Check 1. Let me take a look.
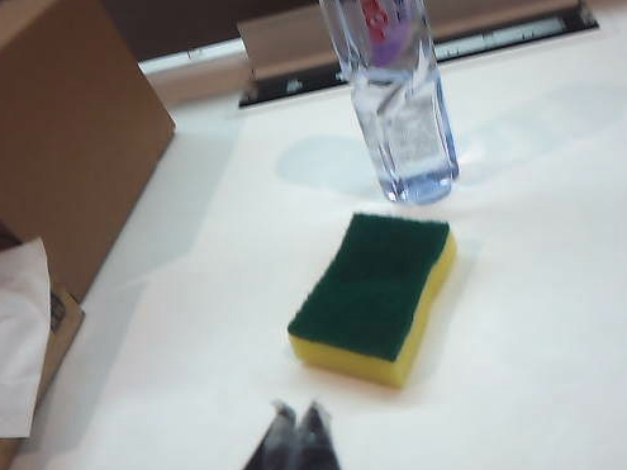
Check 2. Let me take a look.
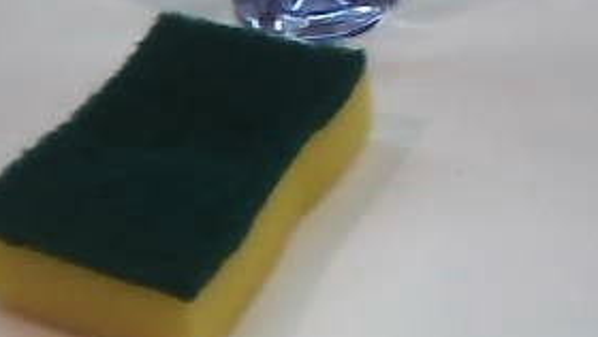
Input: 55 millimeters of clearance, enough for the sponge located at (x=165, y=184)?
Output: no
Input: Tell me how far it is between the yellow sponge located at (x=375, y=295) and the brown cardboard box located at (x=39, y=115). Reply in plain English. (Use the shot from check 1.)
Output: Taking depth into account, the yellow sponge located at (x=375, y=295) and the brown cardboard box located at (x=39, y=115) are 289 millimeters apart.
